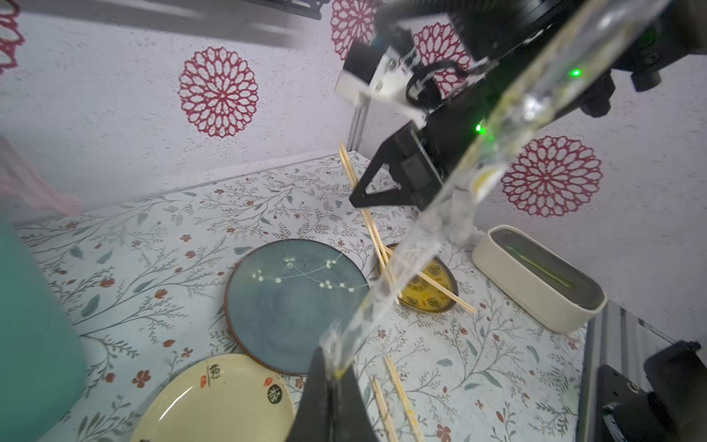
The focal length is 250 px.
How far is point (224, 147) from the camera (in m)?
0.579
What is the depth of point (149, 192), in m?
0.512
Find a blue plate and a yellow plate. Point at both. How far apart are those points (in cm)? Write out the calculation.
Blue plate: pixel (295, 286), depth ≈ 38.2 cm
Yellow plate: pixel (227, 401), depth ≈ 26.3 cm
Gap in the image plane ≈ 9.9 cm
Depth gap = 38.2 - 26.3 = 11.9 cm
Distance = √(gap in the image plane² + depth gap²) = √(9.9² + 11.9²) = 15.5 cm
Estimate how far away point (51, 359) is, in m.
0.213
